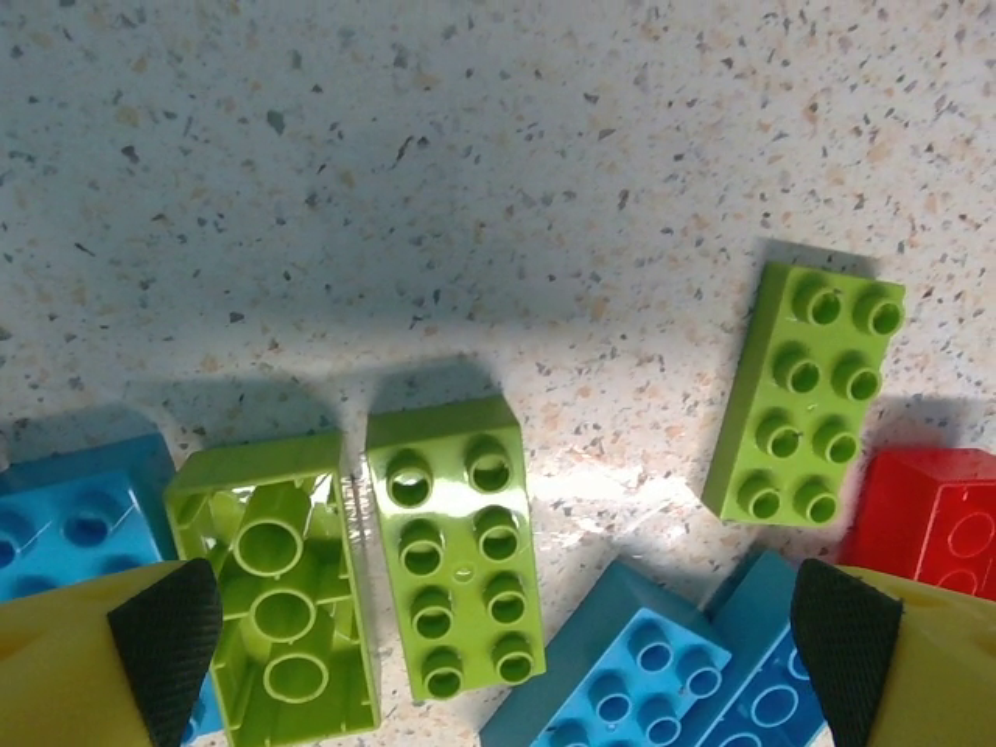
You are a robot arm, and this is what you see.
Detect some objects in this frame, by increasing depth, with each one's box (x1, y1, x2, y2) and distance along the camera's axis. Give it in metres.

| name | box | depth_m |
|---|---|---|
| blue toy brick | [0, 434, 223, 742] | 0.111 |
| green toy brick | [367, 397, 546, 699] | 0.123 |
| green toy brick | [167, 434, 380, 747] | 0.130 |
| green toy brick | [702, 263, 904, 526] | 0.139 |
| blue toy brick | [481, 560, 730, 747] | 0.140 |
| red toy brick | [839, 448, 996, 601] | 0.143 |
| blue toy brick | [708, 551, 797, 655] | 0.153 |
| blue toy brick | [702, 632, 825, 747] | 0.154 |

